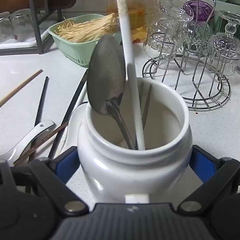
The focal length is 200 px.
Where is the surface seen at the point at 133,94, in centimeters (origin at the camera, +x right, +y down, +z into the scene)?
(0.8, -1.5, 11.2)

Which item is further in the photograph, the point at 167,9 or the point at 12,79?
the point at 12,79

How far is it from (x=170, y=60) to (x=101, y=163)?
0.316 metres

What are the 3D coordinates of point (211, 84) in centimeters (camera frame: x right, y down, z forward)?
(17.0, -6.5, 33.6)

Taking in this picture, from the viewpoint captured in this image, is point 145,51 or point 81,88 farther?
point 145,51

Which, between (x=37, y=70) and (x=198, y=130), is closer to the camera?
(x=198, y=130)

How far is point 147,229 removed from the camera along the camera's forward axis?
0.160 feet

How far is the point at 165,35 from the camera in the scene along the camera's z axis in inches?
12.15

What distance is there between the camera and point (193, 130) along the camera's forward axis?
0.269 m

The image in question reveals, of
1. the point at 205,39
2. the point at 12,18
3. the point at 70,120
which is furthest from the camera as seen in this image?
the point at 12,18

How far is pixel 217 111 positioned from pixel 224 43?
123 millimetres

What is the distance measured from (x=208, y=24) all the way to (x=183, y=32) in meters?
0.049

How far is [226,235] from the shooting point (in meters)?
0.042

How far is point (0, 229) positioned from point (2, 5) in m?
0.564

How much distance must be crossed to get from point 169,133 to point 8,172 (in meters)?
0.111

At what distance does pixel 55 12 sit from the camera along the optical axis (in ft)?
1.612

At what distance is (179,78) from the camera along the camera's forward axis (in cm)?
34.1

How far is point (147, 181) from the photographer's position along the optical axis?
3.80 inches

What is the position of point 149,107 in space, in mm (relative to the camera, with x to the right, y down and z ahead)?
(22, -9, 143)

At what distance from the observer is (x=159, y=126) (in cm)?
14.6

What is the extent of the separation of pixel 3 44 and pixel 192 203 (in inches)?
20.17

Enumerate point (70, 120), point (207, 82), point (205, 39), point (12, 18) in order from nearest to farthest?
point (70, 120)
point (205, 39)
point (207, 82)
point (12, 18)

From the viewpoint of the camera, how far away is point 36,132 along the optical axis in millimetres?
248
